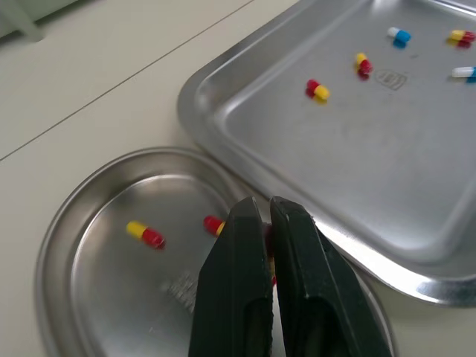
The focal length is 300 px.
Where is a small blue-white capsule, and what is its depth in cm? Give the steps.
Position in the image: (400, 35)
Edges: (388, 30), (410, 39)
Size in pixels = sqrt((410 - 388)^2 + (39 - 30)^2) = 24 px
Actual size ≈ 2.0 cm
Depth = focal length * actual size / size in pixels = 300 * 2.0 / 24 = 25.0 cm
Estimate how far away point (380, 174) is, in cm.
18.5
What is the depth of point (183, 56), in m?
0.263
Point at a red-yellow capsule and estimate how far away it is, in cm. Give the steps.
Position in the image: (152, 238)
Edges: (127, 224), (164, 245)
Size in pixels = sqrt((164 - 127)^2 + (245 - 224)^2) = 43 px
Actual size ≈ 2.5 cm
Depth = focal length * actual size / size in pixels = 300 * 2.5 / 43 = 17.4 cm
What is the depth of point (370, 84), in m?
0.230
